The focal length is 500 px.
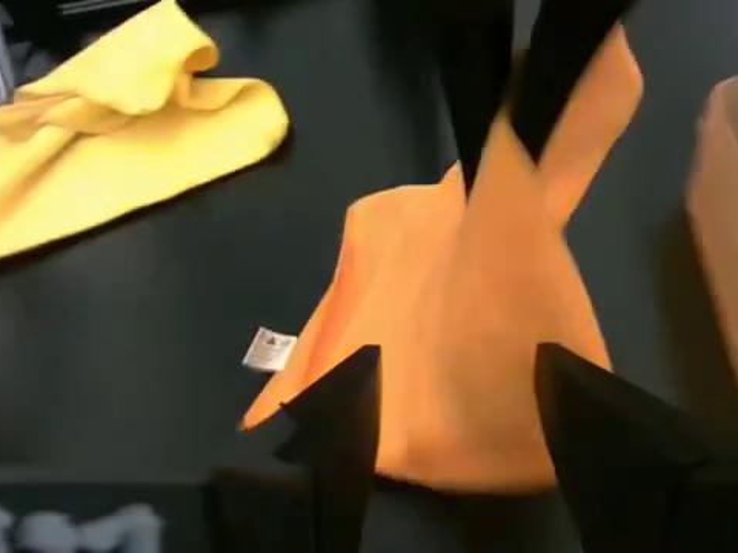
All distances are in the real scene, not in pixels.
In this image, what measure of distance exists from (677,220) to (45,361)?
1.203 feet

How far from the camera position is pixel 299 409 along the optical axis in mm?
74

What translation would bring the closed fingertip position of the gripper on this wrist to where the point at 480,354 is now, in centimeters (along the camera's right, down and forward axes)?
(0.6, -0.2, 0.3)

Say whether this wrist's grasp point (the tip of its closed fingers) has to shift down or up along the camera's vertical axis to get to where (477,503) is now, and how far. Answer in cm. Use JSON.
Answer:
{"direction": "down", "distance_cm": 7.8}

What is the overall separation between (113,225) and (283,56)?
19.7 centimetres

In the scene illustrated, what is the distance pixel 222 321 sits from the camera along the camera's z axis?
0.949 feet

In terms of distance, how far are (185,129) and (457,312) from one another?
0.33 metres

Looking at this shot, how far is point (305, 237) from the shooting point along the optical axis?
31.0 cm

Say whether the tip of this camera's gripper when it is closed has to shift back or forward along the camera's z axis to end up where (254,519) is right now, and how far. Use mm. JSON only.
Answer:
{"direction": "back", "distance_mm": 65}

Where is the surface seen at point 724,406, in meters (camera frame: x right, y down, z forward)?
(0.158, 0.058, 0.207)

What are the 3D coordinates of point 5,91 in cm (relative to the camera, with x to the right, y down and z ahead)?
(-32.4, -16.6, 47.3)

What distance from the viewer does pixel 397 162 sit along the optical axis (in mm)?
331

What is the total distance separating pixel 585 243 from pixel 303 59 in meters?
0.28

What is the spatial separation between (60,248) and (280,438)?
13.68 inches

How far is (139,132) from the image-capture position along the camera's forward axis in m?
0.39

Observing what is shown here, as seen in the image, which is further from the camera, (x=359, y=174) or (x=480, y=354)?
(x=359, y=174)

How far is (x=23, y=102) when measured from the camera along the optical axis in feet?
1.40

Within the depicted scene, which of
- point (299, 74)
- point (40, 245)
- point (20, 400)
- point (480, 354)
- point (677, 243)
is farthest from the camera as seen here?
point (299, 74)

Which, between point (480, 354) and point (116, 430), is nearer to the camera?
point (480, 354)

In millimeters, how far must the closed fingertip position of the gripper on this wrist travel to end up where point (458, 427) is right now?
20

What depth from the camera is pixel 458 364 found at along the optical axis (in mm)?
114

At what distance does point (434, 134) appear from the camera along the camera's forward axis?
338 mm

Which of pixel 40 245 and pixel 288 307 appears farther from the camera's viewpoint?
pixel 40 245

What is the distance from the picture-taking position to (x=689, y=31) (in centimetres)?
34.3

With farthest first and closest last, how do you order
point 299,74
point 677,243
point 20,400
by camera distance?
1. point 299,74
2. point 20,400
3. point 677,243

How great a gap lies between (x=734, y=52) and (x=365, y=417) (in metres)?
0.39

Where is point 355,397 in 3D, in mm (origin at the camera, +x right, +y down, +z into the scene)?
(-2, 19, 79)
